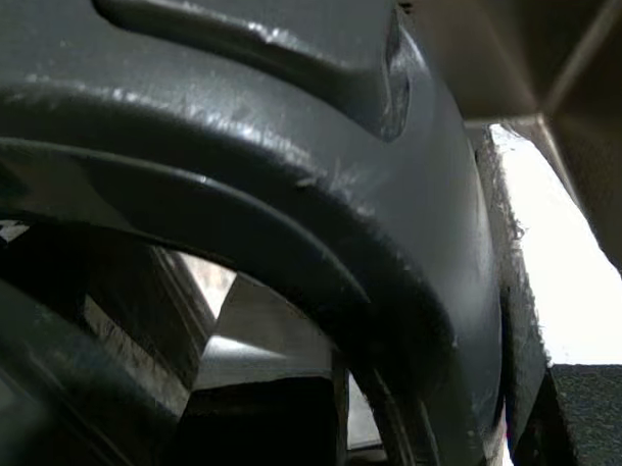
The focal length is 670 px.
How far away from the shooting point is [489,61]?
27.05 inches

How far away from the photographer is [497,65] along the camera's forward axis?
27.41 inches

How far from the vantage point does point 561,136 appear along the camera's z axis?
0.76 m

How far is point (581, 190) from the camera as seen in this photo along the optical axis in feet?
2.42

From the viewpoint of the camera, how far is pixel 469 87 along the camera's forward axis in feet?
2.38

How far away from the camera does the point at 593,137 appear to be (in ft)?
2.31
